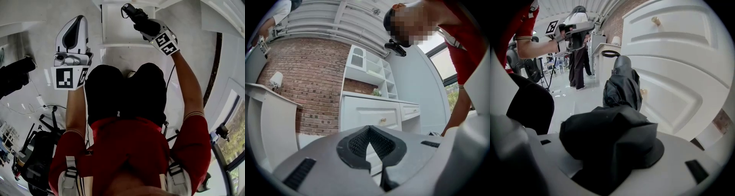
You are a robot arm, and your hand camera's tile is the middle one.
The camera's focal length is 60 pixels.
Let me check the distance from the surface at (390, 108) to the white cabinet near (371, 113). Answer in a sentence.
As the crow flies, the surface at (390, 108) to the white cabinet near (371, 113) is 14.2 centimetres.
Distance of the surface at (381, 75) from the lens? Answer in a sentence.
Measured from the camera, the surface at (381, 75) is 100.5 centimetres away.
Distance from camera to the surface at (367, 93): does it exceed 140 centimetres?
No.
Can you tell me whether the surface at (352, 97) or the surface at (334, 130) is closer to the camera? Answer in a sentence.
Of the surface at (352, 97) and the surface at (334, 130), the lower depth value goes to the surface at (352, 97).
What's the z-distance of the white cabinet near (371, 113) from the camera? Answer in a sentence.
Relative to the camera, the white cabinet near (371, 113) sits at a depth of 27.8 centimetres.
